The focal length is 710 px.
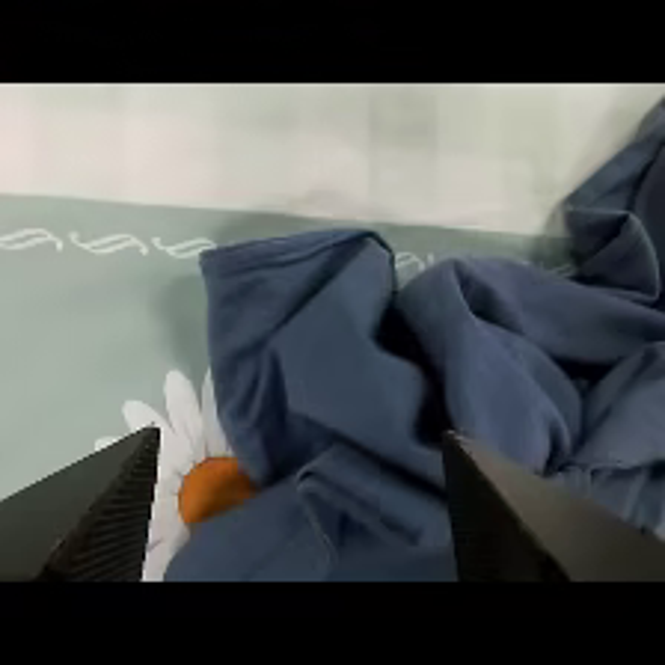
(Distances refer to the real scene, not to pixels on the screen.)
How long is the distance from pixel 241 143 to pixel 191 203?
1.48 inches

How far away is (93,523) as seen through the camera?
8.8 cm

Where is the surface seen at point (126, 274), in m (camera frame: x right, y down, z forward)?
(-0.079, -0.030, 0.307)

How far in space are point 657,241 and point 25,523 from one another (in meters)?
0.393

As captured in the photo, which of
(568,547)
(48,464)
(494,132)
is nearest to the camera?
(568,547)

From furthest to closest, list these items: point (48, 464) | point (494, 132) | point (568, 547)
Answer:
point (494, 132)
point (48, 464)
point (568, 547)

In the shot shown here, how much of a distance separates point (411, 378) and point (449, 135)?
0.144 m

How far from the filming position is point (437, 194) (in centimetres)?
36.6

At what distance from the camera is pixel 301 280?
328mm

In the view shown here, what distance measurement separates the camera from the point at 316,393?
1.011 feet

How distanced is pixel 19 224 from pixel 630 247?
1.013 feet

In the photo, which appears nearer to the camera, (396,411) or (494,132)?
(396,411)

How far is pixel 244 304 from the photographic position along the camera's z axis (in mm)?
321

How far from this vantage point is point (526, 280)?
35.6cm

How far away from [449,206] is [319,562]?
190 mm

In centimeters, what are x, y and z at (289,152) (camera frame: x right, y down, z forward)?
(-1.0, -9.0, 33.7)

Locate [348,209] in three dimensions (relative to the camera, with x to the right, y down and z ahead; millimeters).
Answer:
(19, -66, 347)

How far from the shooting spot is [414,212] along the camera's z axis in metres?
0.361

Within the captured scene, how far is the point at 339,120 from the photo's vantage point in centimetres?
34.7

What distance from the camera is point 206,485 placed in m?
0.313

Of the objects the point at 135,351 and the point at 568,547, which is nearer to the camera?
the point at 568,547

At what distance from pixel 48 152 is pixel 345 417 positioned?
0.166 meters
